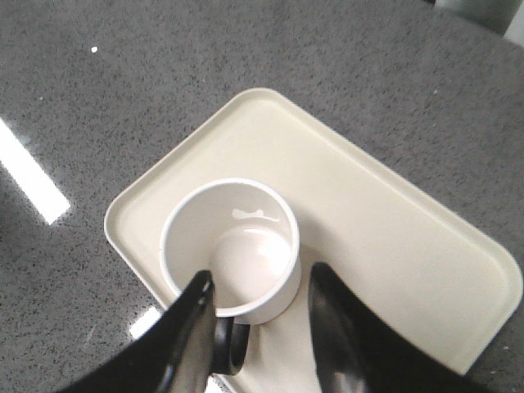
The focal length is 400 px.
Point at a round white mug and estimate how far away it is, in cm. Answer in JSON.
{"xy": [233, 228], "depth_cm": 34.5}
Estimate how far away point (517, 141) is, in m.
0.36
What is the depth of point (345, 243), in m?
0.34
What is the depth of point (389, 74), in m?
0.42
